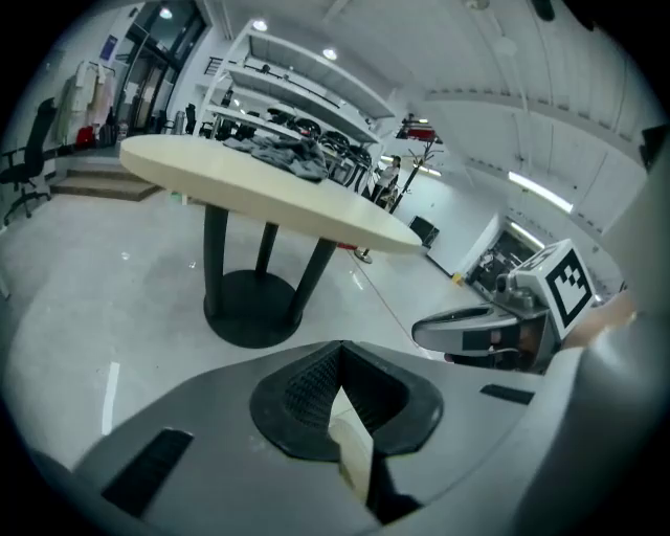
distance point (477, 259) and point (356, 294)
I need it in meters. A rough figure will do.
Around 5.8 m.
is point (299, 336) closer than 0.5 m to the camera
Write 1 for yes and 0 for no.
0
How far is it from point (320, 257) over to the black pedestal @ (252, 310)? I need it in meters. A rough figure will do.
Around 0.5 m.
